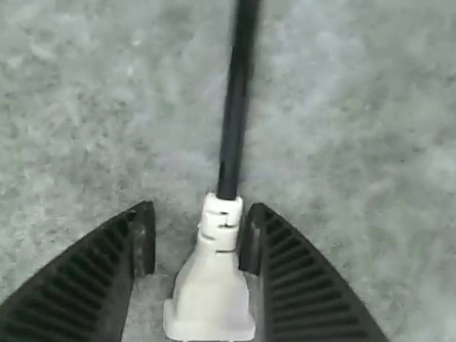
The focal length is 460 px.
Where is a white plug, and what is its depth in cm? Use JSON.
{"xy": [207, 309], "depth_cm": 12.0}
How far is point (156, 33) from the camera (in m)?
0.105
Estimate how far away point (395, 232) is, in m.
0.134
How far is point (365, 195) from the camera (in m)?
0.127
